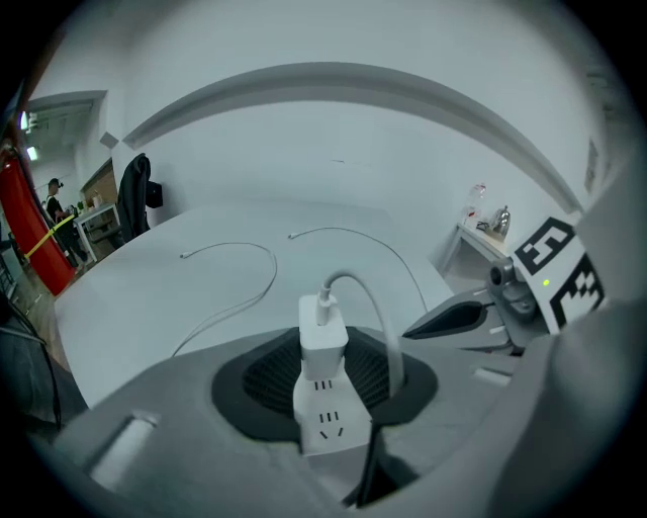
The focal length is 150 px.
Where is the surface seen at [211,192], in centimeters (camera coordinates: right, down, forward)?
(-88.5, -50.4, 101.6)

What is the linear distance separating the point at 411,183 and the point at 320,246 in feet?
2.58

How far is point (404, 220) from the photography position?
0.91 m

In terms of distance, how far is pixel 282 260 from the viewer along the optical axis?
1.095ft

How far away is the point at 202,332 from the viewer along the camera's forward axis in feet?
0.55

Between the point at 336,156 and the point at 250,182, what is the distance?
1.978 feet

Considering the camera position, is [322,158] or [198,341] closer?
[198,341]

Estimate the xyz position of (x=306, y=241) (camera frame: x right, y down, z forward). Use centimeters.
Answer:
(-4.3, -4.0, 42.2)

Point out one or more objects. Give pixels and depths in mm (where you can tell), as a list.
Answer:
- power strip (327, 424)
- white charger (325, 340): 88 mm

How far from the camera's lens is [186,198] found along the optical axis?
3.520 ft

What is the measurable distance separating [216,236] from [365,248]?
441 mm

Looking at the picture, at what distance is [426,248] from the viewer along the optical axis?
981 mm

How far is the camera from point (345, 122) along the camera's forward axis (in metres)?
0.69

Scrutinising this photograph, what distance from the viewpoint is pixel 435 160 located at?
0.69 meters

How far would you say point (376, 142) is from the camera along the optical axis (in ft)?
2.35

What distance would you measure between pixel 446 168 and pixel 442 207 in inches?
9.93

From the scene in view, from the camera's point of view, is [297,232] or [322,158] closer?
[297,232]

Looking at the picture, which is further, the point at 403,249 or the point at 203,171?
the point at 203,171
